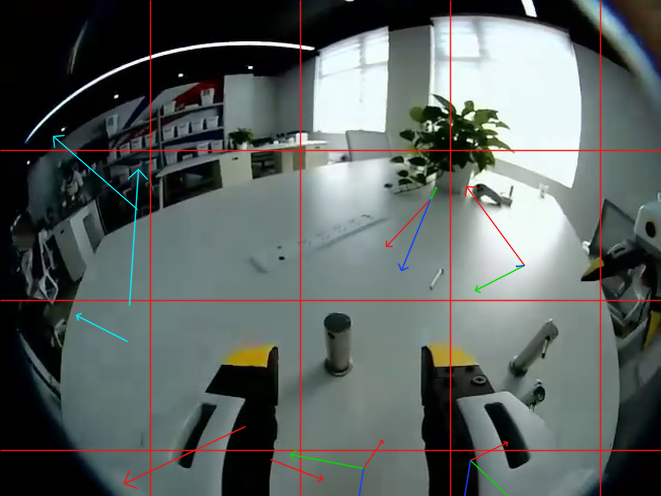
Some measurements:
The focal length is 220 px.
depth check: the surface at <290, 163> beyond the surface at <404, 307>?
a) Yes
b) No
a
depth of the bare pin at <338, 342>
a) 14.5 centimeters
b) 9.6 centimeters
a
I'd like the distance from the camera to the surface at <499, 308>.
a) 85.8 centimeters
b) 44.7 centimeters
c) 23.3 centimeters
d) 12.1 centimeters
c
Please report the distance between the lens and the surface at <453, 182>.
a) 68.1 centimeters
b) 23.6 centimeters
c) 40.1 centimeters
a
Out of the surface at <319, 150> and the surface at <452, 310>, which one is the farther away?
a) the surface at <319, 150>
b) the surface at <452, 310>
a
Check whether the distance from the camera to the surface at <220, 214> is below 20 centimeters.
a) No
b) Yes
a
